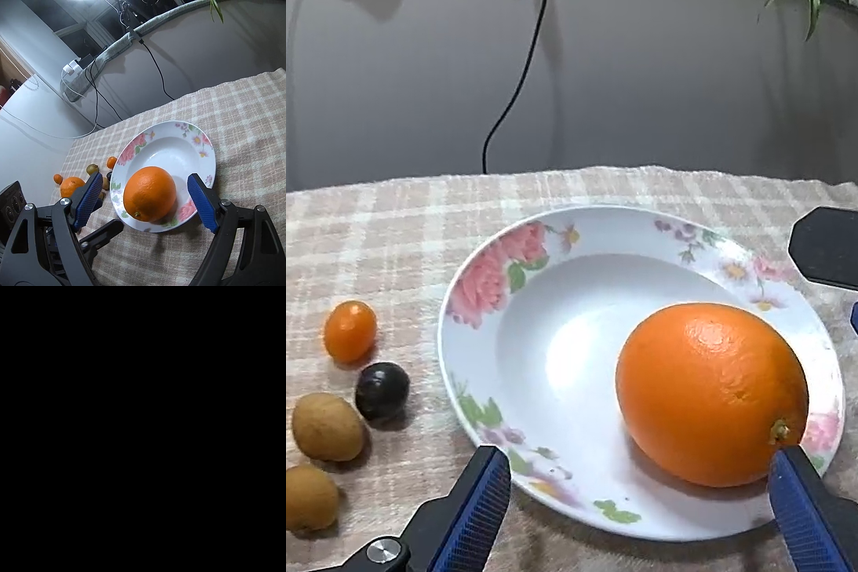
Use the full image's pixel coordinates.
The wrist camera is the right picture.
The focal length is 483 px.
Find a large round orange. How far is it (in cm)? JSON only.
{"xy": [712, 392], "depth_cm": 14.3}
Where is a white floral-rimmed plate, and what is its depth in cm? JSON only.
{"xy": [524, 349], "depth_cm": 20.7}
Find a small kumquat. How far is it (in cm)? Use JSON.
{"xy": [349, 330], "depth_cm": 18.2}
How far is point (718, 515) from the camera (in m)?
0.155
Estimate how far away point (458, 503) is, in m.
0.088
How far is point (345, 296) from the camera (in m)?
0.214
